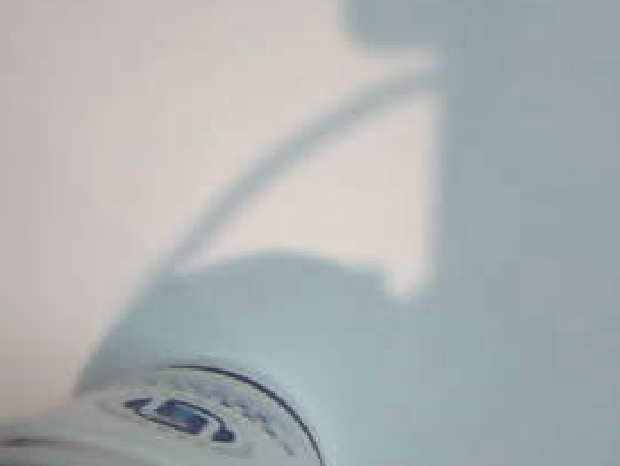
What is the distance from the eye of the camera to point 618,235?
20.5cm

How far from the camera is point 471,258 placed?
21.0 centimetres

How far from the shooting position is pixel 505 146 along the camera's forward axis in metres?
0.206

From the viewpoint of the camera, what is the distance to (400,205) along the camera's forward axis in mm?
210

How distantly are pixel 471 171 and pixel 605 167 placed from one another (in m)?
0.026

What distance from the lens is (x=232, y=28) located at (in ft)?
0.692

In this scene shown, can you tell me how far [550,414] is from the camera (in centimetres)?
21.1

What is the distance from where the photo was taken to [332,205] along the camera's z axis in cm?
21.2

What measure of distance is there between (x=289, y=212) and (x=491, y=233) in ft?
0.136

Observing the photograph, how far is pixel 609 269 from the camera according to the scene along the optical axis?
0.206 metres

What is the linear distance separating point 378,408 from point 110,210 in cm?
7.0

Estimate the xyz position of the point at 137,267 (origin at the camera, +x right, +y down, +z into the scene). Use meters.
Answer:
(-0.036, 0.007, 0.219)

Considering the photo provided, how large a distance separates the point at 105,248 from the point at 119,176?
1.6cm

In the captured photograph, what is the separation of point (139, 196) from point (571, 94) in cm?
9.0

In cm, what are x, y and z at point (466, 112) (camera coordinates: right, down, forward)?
(3.1, -2.4, 20.7)

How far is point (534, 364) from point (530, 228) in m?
0.028

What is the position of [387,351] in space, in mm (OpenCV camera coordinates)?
(16, 25, 214)

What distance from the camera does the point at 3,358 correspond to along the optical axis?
22.5 cm
